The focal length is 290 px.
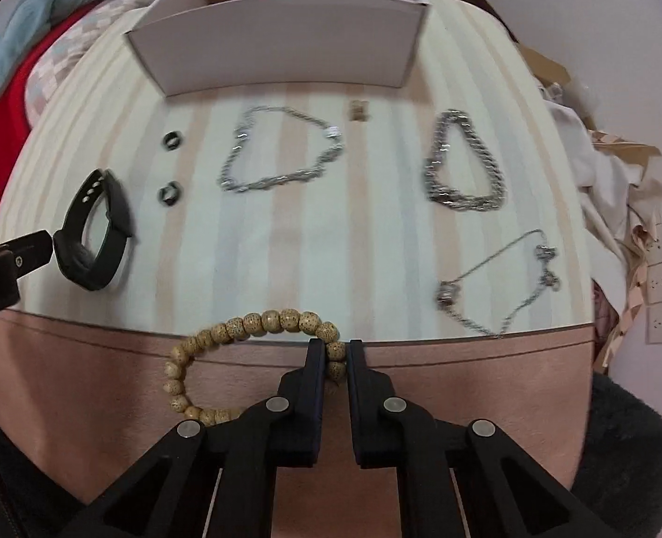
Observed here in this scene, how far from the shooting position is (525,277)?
0.139 meters

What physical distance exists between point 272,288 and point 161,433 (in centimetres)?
10.4

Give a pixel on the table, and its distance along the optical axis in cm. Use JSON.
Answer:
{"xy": [319, 247], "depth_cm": 14.1}

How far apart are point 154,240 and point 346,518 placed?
0.607 ft

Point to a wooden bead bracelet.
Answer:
(225, 331)

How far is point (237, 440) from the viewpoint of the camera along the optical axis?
0.061 m

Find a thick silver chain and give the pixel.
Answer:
(468, 163)

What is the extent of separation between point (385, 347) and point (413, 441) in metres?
0.070

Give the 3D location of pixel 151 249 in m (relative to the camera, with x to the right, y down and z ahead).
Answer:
(-0.102, -0.012, 0.140)

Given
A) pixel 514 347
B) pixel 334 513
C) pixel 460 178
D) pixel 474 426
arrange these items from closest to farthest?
pixel 474 426
pixel 334 513
pixel 514 347
pixel 460 178

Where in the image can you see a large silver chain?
(281,149)

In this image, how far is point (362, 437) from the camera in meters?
0.069

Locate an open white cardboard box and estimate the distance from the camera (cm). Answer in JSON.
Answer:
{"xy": [281, 46], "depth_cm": 13.7}

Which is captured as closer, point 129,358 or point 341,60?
point 129,358

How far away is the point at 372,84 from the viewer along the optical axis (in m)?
0.169

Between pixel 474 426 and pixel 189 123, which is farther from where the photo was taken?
pixel 189 123

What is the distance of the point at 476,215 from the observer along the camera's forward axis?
14.7 centimetres

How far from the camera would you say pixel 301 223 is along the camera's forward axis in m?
0.144

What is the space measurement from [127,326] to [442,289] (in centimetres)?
17.2

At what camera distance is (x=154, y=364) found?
0.126 metres

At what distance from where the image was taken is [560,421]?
0.118 meters

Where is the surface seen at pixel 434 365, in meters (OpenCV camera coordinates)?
(0.050, 0.047, 0.129)
